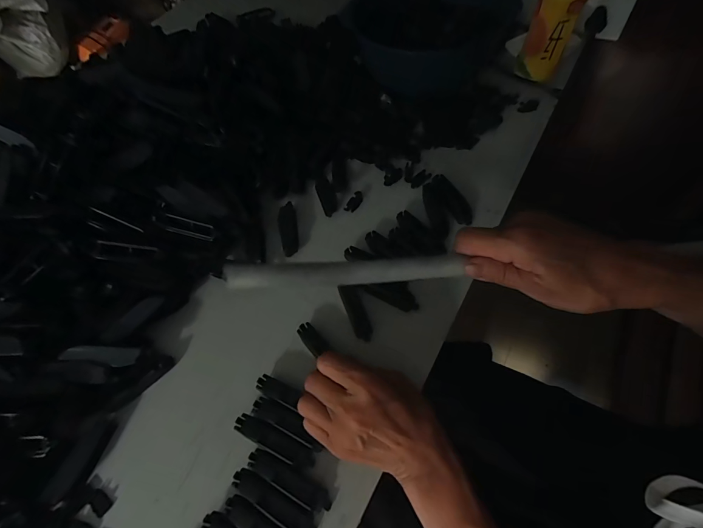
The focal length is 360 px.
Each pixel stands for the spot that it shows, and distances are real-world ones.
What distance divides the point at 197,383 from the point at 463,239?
0.279 meters

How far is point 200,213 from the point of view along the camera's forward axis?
39.4cm

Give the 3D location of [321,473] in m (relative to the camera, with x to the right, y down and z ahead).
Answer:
(-0.026, 0.177, 0.302)

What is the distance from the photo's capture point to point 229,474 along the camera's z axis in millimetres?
299

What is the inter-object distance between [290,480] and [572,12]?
2.044ft

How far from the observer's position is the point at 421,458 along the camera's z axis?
26.9 cm

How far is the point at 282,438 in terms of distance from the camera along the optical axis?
0.997 feet

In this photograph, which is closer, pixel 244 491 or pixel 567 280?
pixel 567 280

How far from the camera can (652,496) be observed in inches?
9.29

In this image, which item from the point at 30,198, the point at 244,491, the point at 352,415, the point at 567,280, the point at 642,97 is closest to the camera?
the point at 567,280

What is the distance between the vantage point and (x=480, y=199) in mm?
444

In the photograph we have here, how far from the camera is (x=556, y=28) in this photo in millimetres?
481

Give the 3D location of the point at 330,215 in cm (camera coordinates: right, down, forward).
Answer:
(-2.6, -6.1, 44.5)

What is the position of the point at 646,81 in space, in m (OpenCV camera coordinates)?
(0.555, -0.342, 0.670)

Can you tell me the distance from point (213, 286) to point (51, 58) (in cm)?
156.9

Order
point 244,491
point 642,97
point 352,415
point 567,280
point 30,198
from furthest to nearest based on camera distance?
point 642,97
point 30,198
point 244,491
point 352,415
point 567,280

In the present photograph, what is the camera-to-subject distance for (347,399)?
265mm

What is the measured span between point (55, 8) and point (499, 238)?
1818 millimetres

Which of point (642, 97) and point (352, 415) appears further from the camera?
point (642, 97)

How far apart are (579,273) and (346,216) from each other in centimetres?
26.8

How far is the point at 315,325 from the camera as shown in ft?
1.193

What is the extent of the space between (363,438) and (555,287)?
0.562 ft

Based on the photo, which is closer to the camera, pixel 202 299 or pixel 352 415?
pixel 352 415
